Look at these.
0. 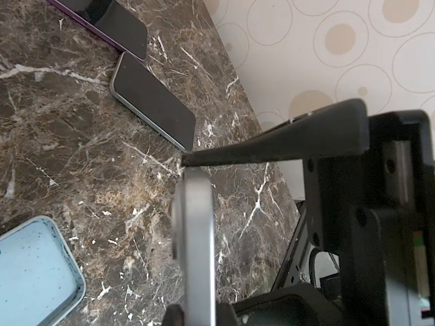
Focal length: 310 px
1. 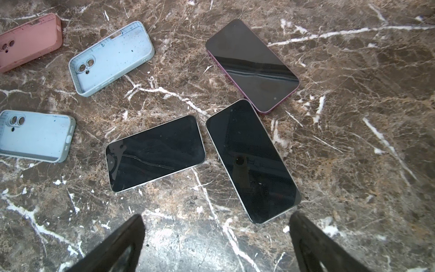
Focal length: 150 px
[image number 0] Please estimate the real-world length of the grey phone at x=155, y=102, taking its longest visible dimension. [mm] 145 mm.
